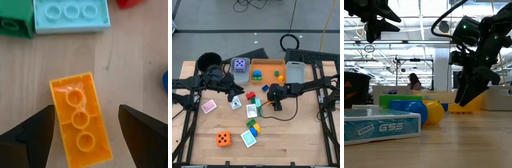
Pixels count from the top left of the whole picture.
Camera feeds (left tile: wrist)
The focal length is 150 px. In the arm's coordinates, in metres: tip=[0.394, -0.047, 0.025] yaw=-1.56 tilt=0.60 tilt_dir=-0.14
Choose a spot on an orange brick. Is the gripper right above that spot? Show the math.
Orange brick: pixel (81, 119)
Going straight down, the gripper lands at: (86, 110)
Gap right in the image ≈ -0.004 m
Gap up in the image ≈ -0.007 m
Image right, in the arm's axes = (cos(yaw), sin(yaw)) = (cos(-1.56), sin(-1.56)) = (0.011, -1.000)
Image up, in the arm's axes = (-sin(yaw), cos(yaw)) = (1.000, 0.011)
Move = gap right × image right + gap up × image up = -0.004 × (0.011, -1.000) + (-0.007) × (1.000, 0.011) = (-0.007, 0.004) m
Goal = tip + move = (0.394, -0.047) + (-0.007, 0.004) = (0.387, -0.043) m
Distance to move = √((-0.007)² + 0.004²) = 0.008 m
Lined up (within 0.02 m)? 0.008 < 0.02, so yes
